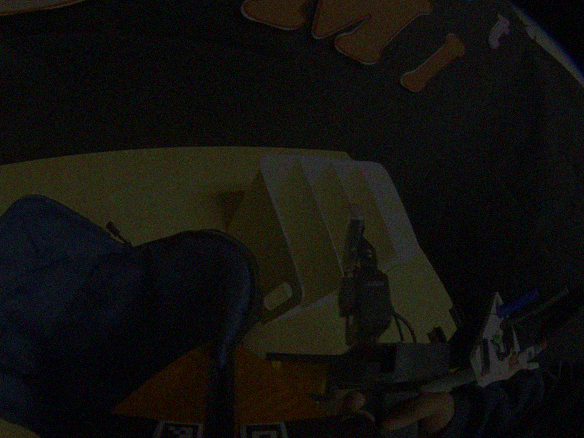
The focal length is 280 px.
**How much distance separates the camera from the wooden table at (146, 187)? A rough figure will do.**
Around 51 cm

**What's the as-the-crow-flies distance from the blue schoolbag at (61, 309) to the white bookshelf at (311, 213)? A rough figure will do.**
Around 40 cm

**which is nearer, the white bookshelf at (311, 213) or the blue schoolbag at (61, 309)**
The blue schoolbag

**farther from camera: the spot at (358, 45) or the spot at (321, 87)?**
The spot at (321, 87)

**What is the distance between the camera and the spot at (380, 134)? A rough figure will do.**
Around 102 cm

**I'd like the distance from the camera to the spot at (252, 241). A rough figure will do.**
Around 47 cm

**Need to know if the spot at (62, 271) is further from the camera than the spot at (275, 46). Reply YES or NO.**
NO

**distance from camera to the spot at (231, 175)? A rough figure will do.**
Around 66 cm

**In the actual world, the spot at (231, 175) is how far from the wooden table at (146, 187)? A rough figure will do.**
Around 22 cm

